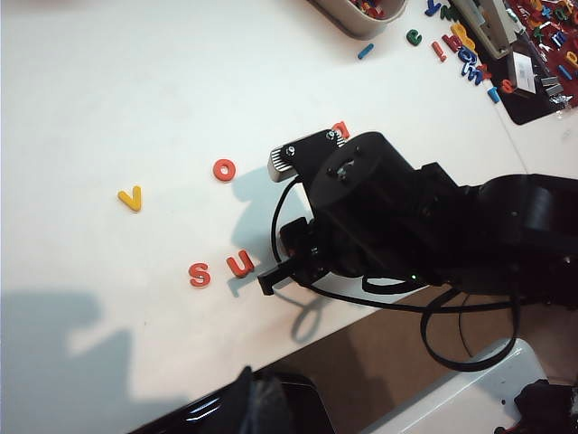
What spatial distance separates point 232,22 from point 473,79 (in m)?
0.375

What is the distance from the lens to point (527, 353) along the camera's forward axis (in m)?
0.536

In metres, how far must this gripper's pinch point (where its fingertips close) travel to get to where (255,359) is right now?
0.336

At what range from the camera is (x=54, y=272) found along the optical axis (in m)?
0.374

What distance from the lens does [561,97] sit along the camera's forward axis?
68.9cm

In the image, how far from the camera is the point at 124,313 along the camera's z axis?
0.384m

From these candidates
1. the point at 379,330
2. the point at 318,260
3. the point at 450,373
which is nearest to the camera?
the point at 318,260

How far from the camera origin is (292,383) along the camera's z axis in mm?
1049

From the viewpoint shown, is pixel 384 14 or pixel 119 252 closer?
pixel 119 252

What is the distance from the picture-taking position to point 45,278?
370 mm

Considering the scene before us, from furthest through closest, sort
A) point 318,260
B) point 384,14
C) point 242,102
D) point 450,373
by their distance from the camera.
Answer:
point 384,14 → point 450,373 → point 242,102 → point 318,260

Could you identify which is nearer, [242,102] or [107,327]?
[107,327]

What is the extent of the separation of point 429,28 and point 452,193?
0.483 m

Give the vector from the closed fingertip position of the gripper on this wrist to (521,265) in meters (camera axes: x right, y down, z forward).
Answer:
(0.128, -0.013, 0.122)

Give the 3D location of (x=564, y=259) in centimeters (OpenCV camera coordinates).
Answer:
(13.4, 2.1, 20.7)

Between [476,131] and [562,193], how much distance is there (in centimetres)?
42.3

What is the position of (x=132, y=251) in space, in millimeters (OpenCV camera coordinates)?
(-160, 33, 401)

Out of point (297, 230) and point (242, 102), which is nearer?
point (297, 230)

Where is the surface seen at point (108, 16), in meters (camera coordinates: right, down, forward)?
(-0.210, -0.225, 0.460)

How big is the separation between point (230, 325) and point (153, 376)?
0.271 ft

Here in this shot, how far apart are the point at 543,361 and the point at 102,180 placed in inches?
62.50

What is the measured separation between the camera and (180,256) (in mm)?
415

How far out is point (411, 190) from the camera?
24.1 centimetres

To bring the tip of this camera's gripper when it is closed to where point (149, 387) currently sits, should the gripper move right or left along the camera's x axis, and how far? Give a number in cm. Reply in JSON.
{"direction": "left", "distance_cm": 12.5}

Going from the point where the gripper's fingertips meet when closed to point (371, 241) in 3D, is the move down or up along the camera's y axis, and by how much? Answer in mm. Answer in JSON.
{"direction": "up", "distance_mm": 23}

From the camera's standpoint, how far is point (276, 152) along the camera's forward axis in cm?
35.0

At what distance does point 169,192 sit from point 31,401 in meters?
0.219
